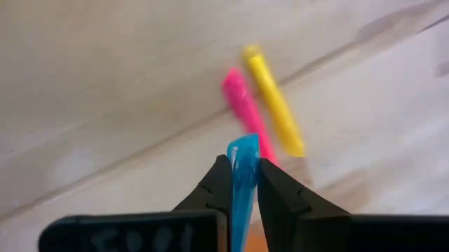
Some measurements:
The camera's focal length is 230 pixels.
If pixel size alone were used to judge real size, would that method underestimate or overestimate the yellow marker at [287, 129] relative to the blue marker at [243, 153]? Underestimate.
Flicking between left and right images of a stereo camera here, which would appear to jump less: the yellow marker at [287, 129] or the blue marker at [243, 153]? The yellow marker.
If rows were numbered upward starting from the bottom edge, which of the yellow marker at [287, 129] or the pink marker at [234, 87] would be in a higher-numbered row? The pink marker.
